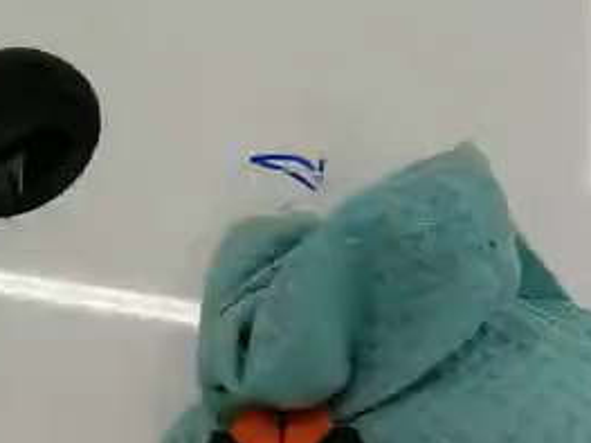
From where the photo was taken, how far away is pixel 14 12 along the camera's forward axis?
0.28 m

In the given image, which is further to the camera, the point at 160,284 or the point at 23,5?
the point at 23,5

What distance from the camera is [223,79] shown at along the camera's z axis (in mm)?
269

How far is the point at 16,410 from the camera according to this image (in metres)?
0.20

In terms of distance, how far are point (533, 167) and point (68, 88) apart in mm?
217

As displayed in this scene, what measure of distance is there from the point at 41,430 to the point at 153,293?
70 millimetres

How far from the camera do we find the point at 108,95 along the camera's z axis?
264mm

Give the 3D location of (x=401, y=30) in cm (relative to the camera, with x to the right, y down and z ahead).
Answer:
(5.0, -8.9, 28.3)

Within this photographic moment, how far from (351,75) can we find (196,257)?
11.5 centimetres

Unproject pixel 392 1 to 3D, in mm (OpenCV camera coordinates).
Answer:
(47, -105, 291)

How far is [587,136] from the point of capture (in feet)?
0.85

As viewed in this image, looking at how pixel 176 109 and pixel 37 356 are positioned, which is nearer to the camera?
pixel 37 356

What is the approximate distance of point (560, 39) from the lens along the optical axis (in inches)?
11.15

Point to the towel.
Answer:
(526, 437)

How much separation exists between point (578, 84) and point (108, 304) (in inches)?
9.37

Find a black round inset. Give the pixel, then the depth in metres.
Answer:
(1, 129), 0.254 metres

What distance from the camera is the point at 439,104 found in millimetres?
265

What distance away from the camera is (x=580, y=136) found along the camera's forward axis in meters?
0.26
